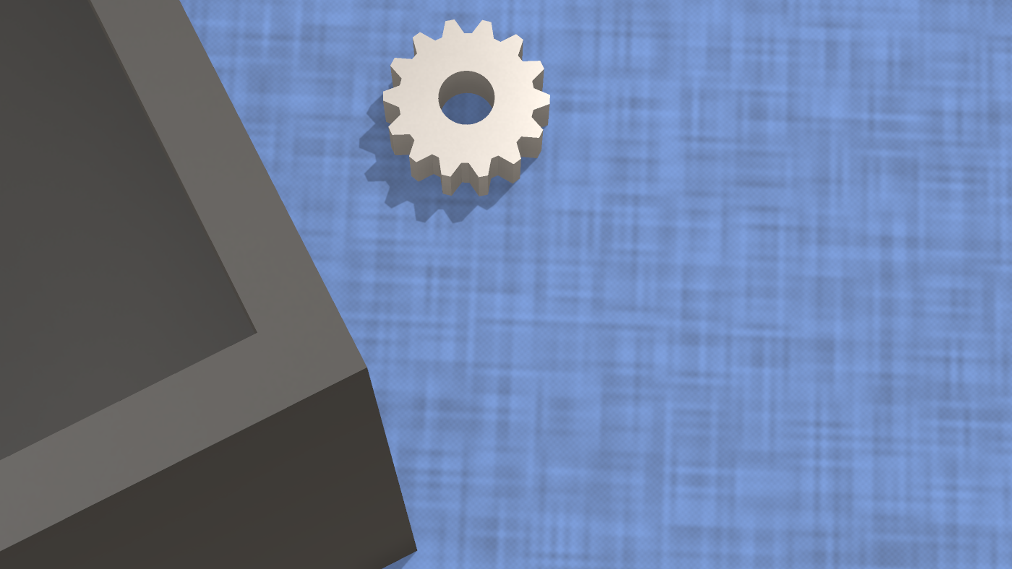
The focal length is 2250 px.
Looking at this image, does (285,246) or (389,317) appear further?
(389,317)

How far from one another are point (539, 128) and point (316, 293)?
0.732 feet

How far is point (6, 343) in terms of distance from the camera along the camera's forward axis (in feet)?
1.700

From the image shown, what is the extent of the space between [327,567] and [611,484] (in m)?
0.081

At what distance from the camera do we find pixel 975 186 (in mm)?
532

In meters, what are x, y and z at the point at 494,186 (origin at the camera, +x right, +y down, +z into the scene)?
(-0.003, -0.023, 0.531)

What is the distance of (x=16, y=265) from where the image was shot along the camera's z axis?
522 millimetres

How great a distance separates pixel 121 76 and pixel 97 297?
2.11 inches

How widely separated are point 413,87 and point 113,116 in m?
0.072

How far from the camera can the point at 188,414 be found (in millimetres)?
295

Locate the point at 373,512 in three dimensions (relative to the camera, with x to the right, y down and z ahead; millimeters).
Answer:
(-25, 43, 422)

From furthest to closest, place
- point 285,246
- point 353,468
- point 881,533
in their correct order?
1. point 881,533
2. point 353,468
3. point 285,246

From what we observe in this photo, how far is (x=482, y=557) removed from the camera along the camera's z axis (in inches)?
20.12

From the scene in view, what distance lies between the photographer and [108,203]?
52.6 centimetres

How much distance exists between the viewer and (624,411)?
0.519 m

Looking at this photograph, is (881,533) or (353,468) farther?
(881,533)

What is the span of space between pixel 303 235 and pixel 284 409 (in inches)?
9.23

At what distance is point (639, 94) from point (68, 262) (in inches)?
5.50

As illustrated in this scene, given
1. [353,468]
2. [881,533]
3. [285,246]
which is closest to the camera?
[285,246]

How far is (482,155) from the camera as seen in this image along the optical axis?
1.689ft

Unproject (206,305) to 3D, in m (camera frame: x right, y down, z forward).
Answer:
(-0.069, 0.005, 0.521)

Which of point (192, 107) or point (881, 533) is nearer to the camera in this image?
point (192, 107)

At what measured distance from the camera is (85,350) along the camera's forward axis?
1.699ft
